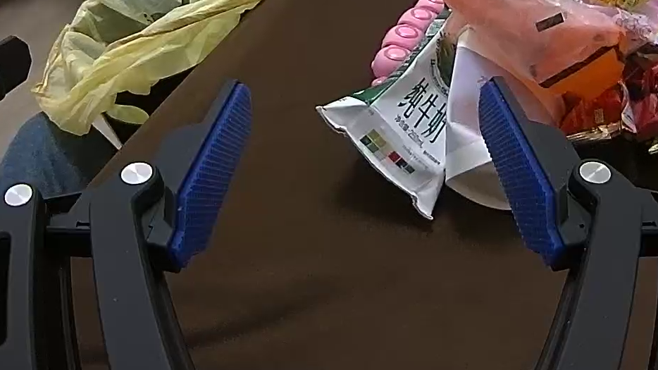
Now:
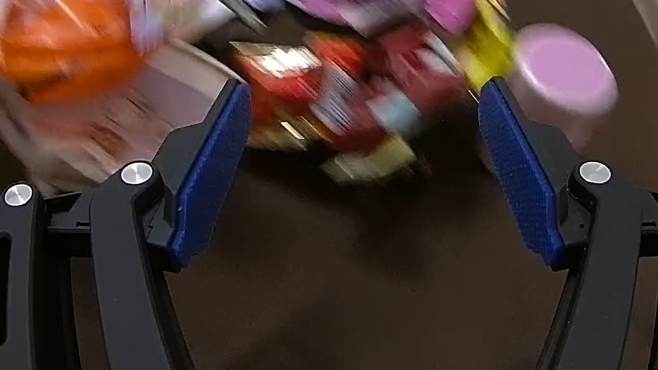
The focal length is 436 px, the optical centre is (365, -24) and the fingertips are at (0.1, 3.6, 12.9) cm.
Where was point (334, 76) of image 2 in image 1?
[622, 86]
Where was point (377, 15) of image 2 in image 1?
[639, 42]
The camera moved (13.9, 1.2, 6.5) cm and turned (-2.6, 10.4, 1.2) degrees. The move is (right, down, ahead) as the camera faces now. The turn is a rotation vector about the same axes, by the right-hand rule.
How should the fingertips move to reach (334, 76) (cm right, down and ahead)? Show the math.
In image 1: (622, 86)
Lens distortion: too large to triangulate
Estimated depth ~ 20.0 cm
Right of the camera = (x - centre x) * depth / focal length = (334 - 365) * 20.0 / 436 = -1.4 cm
Down from the camera = (y - centre y) * depth / focal length = (76 - (-24)) * 20.0 / 436 = 4.6 cm
From the fingertips = (right, down, depth) - fingertips = (-1.4, 4.6, 20.0) - (0.1, 3.6, 12.9) = (-1.5, 1.0, 7.1) cm
Between the fingers? no
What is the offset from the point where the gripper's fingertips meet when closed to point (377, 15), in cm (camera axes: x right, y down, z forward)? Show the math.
In image 1: (639, 42)
Lens distortion: too large to triangulate
Estimated depth ~ 24.7 cm
Right of the camera = (x - centre x) * depth / focal length = (377 - 365) * 24.7 / 436 = 0.7 cm
Down from the camera = (y - centre y) * depth / focal length = (15 - (-24)) * 24.7 / 436 = 2.2 cm
From the fingertips = (right, down, depth) - fingertips = (0.7, 2.2, 24.7) - (0.1, 3.6, 12.9) = (0.6, -1.4, 11.8) cm
Between the fingers? no
